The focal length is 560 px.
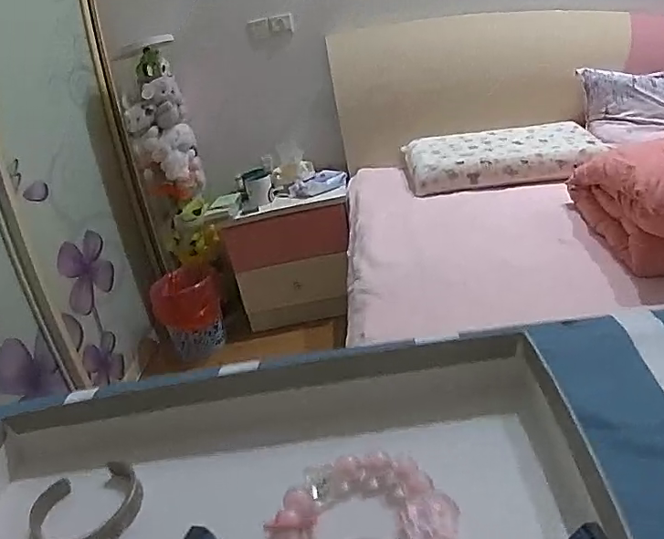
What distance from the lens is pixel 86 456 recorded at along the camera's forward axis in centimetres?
29.7

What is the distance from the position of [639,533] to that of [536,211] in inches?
53.60

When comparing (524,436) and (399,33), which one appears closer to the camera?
(524,436)

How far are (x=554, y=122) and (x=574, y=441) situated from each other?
2.049 m

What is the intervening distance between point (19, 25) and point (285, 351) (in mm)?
1478

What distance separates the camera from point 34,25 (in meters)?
1.597

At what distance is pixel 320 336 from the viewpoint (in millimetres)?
1955

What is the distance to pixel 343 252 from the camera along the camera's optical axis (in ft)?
6.413

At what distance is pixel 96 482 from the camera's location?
277 mm

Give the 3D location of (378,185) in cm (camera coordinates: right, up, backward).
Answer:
(15.6, 29.4, -193.4)

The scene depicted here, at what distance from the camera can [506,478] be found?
220 mm

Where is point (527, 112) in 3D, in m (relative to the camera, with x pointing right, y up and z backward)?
(0.713, 0.624, -1.994)

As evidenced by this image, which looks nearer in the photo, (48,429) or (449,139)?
(48,429)

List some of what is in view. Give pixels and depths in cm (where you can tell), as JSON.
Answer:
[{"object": "grey open cuff", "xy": [84, 518], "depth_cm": 25.1}, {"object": "nightstand", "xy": [287, 253], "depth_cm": 197.8}, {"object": "chunky pink bead bracelet", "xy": [363, 529]}, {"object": "pink bed", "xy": [490, 236], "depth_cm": 132.5}, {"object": "white tray", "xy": [252, 381], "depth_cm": 29.1}]

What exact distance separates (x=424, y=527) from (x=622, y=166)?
1105 mm

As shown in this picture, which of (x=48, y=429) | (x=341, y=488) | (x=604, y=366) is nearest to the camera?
(x=341, y=488)

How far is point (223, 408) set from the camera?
0.955ft

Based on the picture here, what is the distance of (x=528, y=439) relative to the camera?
0.240 metres
